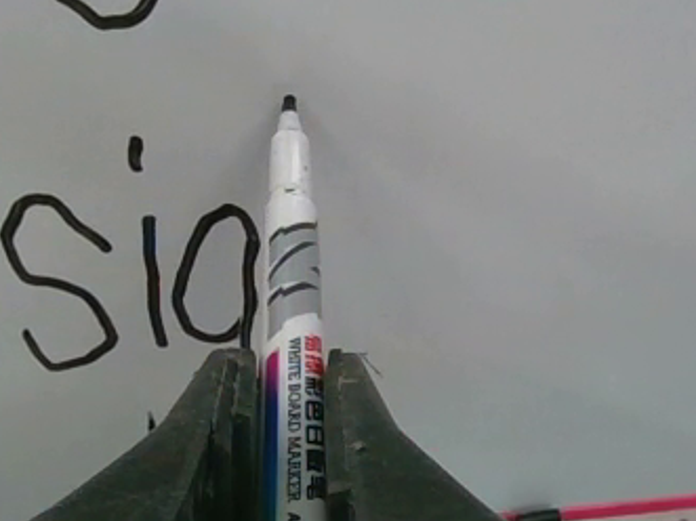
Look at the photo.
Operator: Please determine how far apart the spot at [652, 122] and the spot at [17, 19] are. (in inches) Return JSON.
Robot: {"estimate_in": 6}
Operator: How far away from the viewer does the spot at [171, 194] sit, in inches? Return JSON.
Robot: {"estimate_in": 8}
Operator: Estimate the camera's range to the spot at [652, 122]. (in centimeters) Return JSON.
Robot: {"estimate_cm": 21}
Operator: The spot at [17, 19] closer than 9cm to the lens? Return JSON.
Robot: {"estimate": false}
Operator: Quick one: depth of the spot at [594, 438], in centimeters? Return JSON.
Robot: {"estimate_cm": 27}
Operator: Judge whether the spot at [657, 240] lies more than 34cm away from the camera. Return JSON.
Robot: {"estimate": false}
